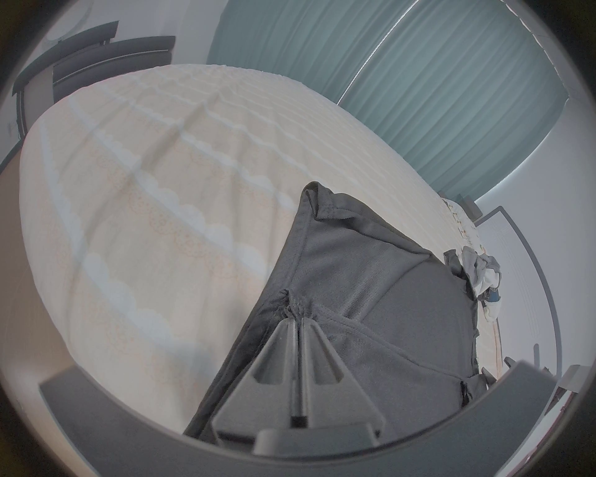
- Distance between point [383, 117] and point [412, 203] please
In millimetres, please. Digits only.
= 1266
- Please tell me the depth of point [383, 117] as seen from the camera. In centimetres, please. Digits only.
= 110.8
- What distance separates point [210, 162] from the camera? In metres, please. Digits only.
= 0.145
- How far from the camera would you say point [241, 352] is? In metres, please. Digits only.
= 0.079
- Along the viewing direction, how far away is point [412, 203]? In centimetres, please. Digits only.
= 40.7
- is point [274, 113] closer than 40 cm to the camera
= yes
